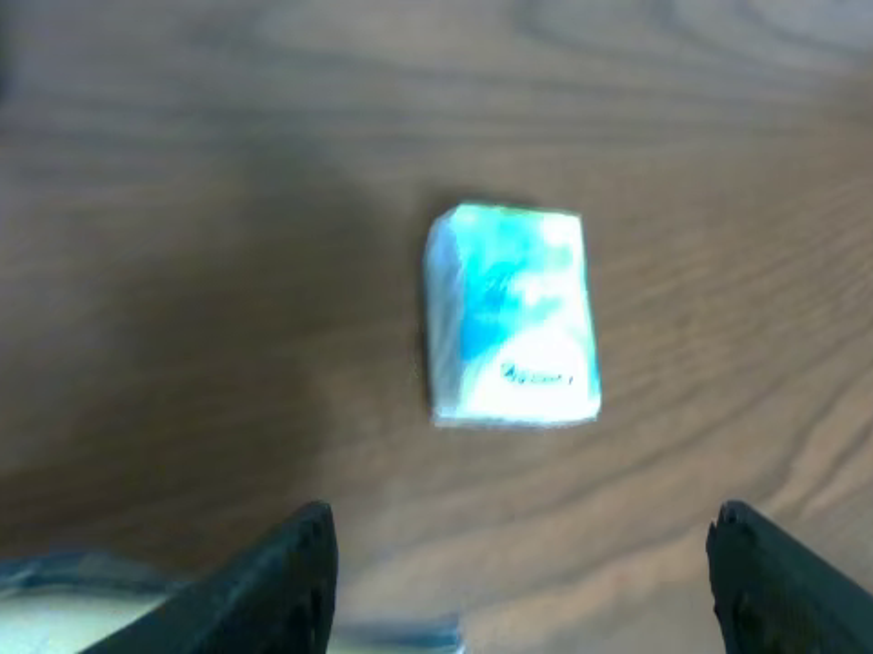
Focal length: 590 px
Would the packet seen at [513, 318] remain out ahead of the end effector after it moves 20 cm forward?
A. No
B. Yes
A
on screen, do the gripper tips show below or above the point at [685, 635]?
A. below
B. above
B
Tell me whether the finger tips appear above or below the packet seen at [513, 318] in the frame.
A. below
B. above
A
